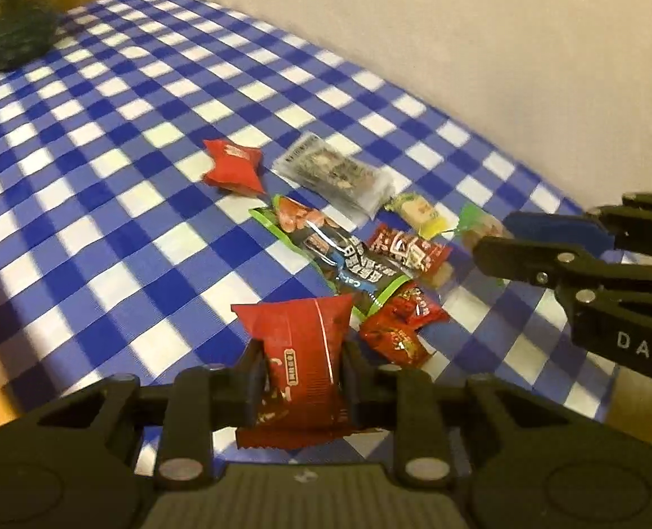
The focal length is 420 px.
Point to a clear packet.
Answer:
(332, 171)

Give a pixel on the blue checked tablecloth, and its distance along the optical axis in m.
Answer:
(101, 171), 0.302 m

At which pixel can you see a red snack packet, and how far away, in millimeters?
[298, 335], 145 millimeters

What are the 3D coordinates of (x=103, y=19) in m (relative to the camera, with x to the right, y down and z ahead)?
(-0.313, -0.348, 0.462)

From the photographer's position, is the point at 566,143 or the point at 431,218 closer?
the point at 431,218

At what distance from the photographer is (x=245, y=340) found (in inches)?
9.53

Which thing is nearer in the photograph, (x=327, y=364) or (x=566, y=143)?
(x=327, y=364)

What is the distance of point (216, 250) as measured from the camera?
276 millimetres

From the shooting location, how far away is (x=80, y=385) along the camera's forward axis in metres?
0.207

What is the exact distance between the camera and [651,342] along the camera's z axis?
96mm

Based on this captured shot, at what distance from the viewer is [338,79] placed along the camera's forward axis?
420mm

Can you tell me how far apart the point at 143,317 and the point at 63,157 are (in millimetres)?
181

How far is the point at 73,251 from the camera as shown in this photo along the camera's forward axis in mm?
256

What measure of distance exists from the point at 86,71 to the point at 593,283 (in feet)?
1.633

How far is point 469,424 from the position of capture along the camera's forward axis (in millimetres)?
89

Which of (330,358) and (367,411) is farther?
(330,358)

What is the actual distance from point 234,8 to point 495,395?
60.3cm

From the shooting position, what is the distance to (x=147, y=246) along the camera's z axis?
26.9 centimetres

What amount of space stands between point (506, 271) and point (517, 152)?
264 millimetres

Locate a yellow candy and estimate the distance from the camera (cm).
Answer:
(420, 211), 30.8 cm

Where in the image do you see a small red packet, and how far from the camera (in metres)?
(234, 164), 0.288 metres

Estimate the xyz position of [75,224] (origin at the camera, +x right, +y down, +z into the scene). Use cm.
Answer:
(-18.4, -2.8, 26.9)

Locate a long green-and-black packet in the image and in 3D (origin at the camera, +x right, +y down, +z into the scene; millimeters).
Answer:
(332, 251), at (4, -8, 264)
